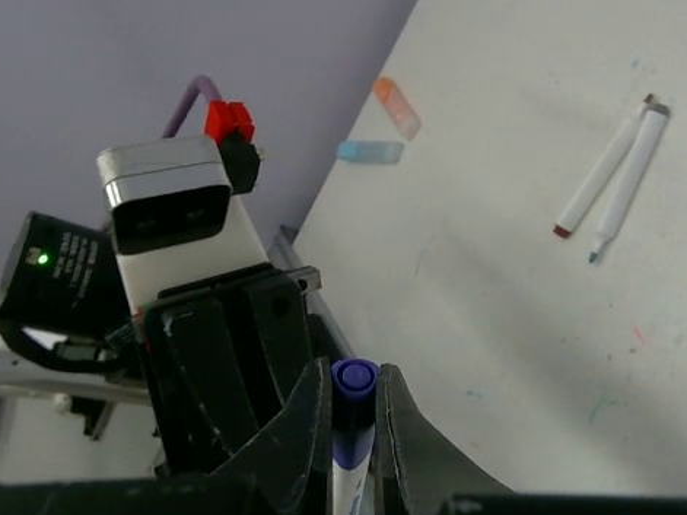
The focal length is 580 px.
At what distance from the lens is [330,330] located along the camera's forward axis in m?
0.650

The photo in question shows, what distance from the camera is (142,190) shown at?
0.195 metres

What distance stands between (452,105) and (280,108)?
256 millimetres

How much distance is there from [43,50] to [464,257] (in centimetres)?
49.5

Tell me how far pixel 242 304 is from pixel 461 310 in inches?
11.33

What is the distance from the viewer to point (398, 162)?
2.041 feet

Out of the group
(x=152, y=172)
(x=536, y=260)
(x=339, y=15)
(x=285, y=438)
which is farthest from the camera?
(x=339, y=15)

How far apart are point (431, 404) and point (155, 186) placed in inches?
13.68

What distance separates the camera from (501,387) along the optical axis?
16.65 inches

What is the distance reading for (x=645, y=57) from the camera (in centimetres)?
39.1

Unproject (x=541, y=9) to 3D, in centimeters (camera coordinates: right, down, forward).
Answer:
(17.5, -21.8, 49.5)

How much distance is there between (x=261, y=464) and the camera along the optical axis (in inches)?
3.19

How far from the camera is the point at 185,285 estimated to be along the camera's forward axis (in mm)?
232

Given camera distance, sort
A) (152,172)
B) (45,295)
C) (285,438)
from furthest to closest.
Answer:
(45,295) > (152,172) > (285,438)

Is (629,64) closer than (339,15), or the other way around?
(629,64)

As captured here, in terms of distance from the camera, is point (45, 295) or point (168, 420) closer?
point (168, 420)

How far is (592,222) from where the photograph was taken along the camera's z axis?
39.2cm

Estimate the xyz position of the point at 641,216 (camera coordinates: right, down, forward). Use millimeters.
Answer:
(193, -26, 363)

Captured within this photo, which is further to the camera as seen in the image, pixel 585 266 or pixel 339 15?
pixel 339 15

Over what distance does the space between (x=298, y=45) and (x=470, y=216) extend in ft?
1.132

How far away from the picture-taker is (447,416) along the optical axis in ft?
1.511

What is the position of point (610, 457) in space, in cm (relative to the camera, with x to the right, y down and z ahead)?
(16.0, 12.0, 33.7)

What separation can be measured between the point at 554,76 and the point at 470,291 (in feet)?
0.618
